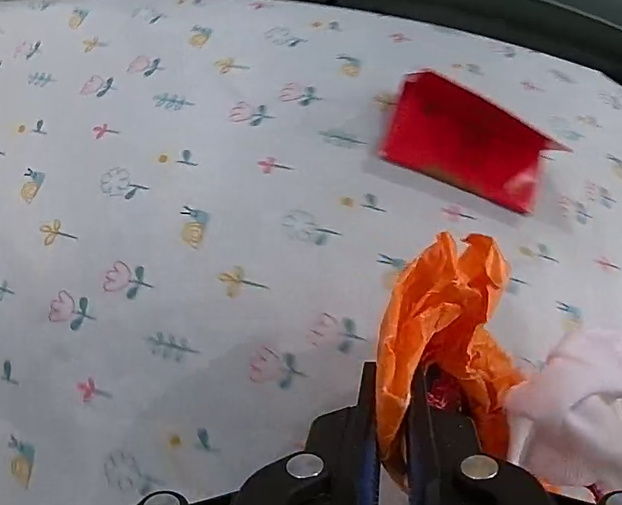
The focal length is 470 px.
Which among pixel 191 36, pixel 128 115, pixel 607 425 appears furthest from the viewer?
pixel 191 36

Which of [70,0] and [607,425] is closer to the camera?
[607,425]

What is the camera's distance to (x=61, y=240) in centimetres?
20.5

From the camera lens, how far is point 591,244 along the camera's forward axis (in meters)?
0.24

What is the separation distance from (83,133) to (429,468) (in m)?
0.24

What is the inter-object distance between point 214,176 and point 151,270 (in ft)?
0.19

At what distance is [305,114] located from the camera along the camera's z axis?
25.0cm

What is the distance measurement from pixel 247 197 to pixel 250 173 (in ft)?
0.04

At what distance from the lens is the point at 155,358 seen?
188 millimetres

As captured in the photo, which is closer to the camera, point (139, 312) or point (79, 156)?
point (139, 312)

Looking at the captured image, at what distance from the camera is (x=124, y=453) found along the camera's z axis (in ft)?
0.56

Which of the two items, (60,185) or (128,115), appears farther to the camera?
(128,115)

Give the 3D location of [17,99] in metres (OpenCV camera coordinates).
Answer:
(-0.185, -0.091, 0.236)

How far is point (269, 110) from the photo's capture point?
0.25 metres

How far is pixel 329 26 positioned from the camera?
0.28 m

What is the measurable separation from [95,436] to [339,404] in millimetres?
106

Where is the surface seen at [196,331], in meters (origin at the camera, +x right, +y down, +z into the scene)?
(-0.050, 0.033, 0.195)

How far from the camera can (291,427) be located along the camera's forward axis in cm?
18.3

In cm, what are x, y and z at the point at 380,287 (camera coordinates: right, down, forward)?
(3.2, 1.6, 21.3)

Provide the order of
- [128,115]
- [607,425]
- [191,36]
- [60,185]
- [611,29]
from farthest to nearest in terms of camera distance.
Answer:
[611,29] > [191,36] > [128,115] > [60,185] > [607,425]

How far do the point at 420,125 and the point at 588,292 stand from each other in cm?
13.2

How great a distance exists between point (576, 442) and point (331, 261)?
0.13m

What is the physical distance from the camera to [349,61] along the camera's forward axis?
0.27m
